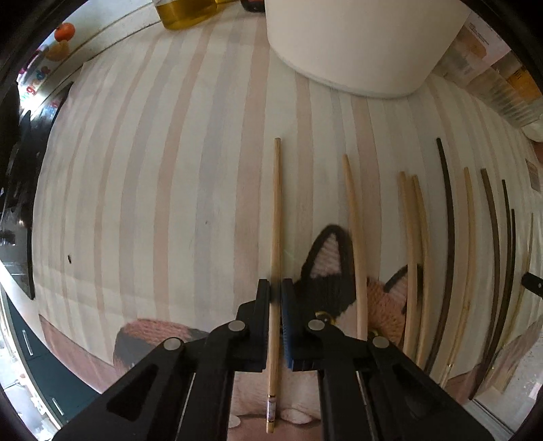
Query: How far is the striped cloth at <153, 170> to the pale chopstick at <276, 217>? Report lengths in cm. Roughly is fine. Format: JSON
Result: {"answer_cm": 11}
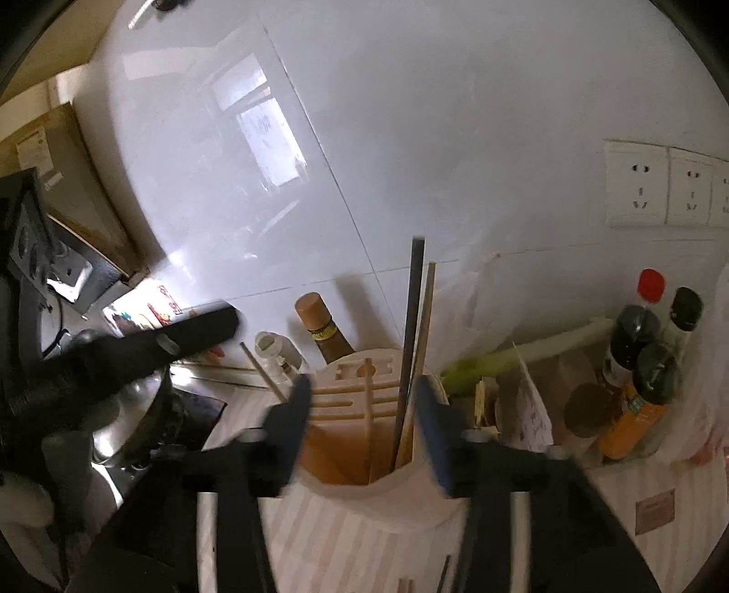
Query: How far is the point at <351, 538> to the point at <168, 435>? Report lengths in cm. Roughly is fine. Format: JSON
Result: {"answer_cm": 44}
